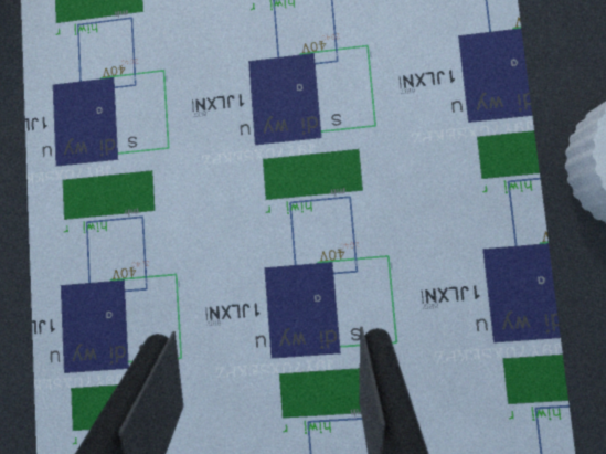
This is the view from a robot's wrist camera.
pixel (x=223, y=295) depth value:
18.9 centimetres.
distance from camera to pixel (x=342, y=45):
19.0 centimetres.
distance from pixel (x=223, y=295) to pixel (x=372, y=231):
6.5 centimetres.
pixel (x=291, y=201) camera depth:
18.8 centimetres.
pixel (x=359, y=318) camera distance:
18.2 centimetres.
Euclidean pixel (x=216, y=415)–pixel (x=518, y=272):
13.0 centimetres.
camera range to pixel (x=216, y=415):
18.6 centimetres.
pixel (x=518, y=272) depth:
17.6 centimetres.
